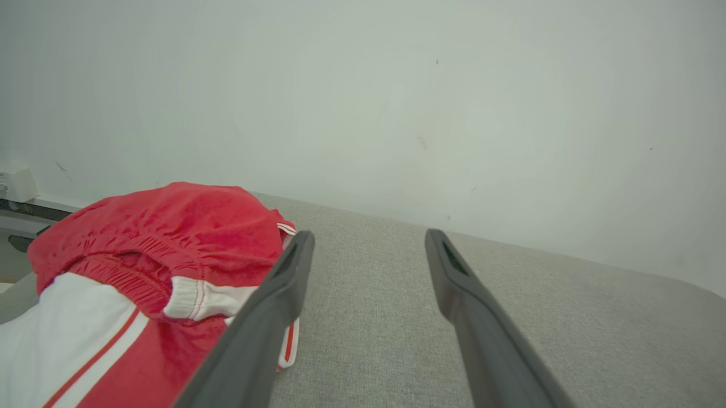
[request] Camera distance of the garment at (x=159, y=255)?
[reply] 0.167 meters, roughly.
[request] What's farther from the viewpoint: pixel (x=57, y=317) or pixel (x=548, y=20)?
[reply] Pixel (x=548, y=20), by depth.
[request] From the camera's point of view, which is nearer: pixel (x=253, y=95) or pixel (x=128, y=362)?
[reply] Pixel (x=128, y=362), by the look of it.
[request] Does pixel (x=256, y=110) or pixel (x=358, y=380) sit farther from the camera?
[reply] Pixel (x=256, y=110) is more distant.
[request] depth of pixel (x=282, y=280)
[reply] That's 0.080 meters.
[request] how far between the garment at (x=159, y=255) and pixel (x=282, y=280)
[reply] 0.134 meters or so.
